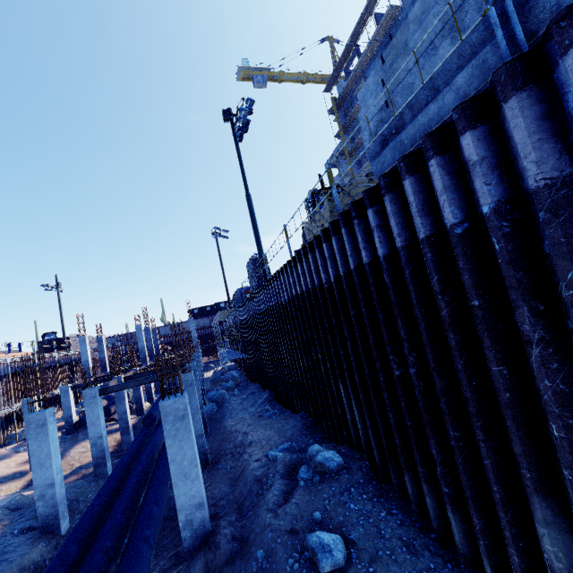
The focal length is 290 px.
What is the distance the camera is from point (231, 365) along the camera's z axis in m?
34.2

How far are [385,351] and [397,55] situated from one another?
5245mm

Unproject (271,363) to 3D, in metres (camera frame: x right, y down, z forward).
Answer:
(-0.80, 4.20, 15.53)

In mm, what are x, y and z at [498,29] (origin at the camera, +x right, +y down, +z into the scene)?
(2246, -2721, 3039)

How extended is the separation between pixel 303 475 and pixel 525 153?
7381 mm

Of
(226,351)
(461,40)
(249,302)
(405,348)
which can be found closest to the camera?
(461,40)

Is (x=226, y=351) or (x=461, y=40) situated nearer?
(x=461, y=40)

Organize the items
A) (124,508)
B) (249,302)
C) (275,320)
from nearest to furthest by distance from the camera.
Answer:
(124,508), (275,320), (249,302)

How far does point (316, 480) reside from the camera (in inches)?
262

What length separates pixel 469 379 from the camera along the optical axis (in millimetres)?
3824

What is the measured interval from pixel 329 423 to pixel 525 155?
27.3ft

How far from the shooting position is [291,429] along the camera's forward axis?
10453 mm

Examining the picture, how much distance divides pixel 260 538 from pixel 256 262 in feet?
51.9

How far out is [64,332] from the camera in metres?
39.9

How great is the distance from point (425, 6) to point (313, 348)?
786cm

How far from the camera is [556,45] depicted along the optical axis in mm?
2408

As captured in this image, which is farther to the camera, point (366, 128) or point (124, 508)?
point (124, 508)

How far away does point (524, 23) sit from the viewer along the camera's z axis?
10.2ft

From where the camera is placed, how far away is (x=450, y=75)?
4023 millimetres

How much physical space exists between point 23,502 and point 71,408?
1216 centimetres

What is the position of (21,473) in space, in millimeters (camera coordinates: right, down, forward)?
(-15929, 11239, 17250)

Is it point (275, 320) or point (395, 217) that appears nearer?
point (395, 217)

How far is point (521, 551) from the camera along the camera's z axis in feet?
11.7
